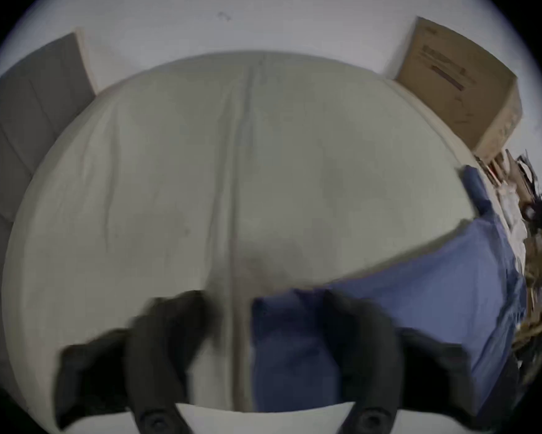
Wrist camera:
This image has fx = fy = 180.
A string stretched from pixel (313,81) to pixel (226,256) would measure 0.443m.
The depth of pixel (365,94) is 0.343m.
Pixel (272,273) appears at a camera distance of 0.116m.
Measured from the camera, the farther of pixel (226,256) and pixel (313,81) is pixel (313,81).
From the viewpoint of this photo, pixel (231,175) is 0.157m away.
